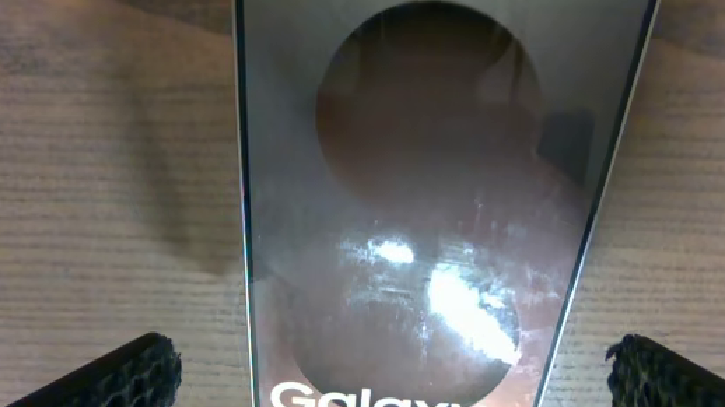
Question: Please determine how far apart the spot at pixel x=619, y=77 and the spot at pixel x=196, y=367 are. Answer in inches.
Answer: 5.0

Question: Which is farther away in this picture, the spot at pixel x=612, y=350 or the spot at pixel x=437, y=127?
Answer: spot at pixel x=612, y=350

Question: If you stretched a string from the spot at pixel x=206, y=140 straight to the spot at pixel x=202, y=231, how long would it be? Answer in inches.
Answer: 0.9

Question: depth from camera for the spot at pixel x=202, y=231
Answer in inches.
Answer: 4.5

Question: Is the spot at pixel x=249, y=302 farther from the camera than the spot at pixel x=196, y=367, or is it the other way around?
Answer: spot at pixel x=196, y=367

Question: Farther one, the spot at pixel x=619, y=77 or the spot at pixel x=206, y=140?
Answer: spot at pixel x=206, y=140

